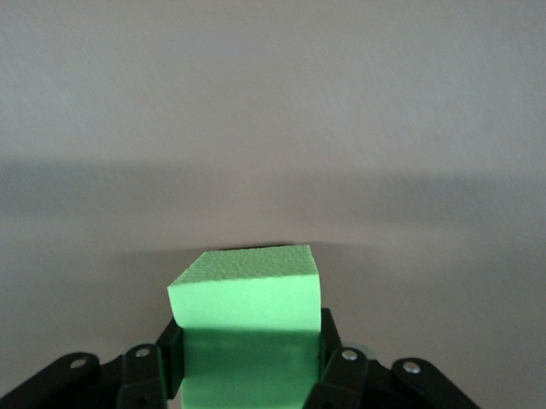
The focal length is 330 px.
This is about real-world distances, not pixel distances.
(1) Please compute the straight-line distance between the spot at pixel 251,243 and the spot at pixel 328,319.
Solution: 7.0 cm
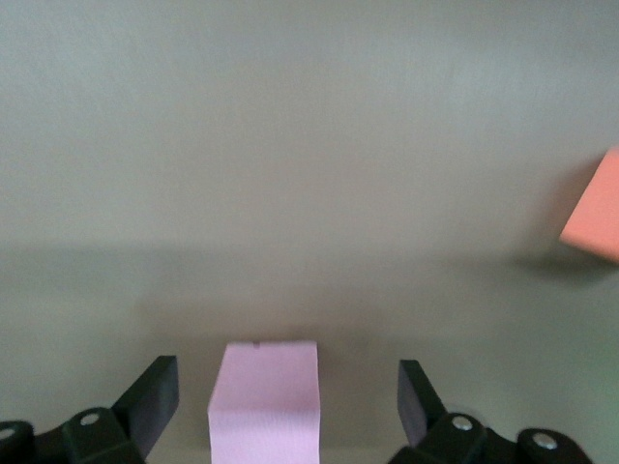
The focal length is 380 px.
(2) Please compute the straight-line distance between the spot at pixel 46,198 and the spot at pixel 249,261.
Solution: 13.0 cm
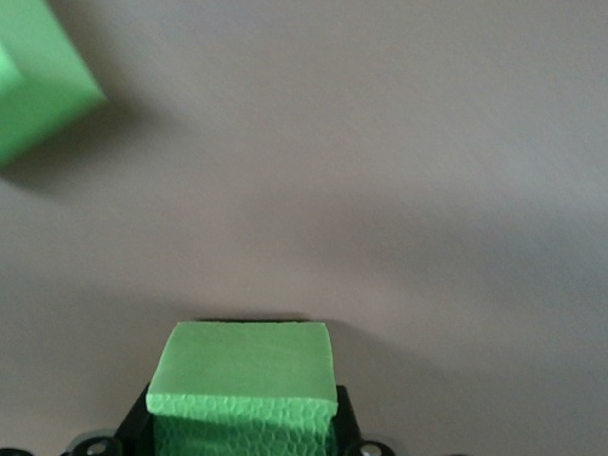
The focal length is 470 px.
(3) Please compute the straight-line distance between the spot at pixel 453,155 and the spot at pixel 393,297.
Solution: 6.1 cm
